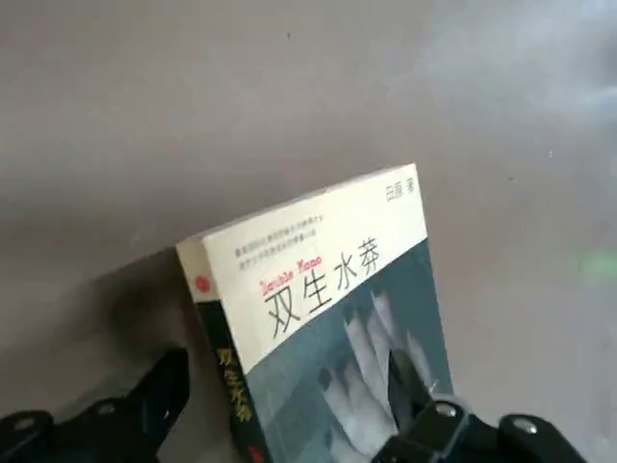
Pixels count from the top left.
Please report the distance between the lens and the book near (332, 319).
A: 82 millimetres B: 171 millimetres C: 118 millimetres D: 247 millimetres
B: 171 millimetres
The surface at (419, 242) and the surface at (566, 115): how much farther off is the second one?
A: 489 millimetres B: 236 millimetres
B: 236 millimetres
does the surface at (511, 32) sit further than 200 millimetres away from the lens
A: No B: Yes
B: Yes
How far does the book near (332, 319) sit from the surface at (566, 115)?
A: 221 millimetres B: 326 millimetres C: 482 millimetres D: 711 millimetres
C: 482 millimetres
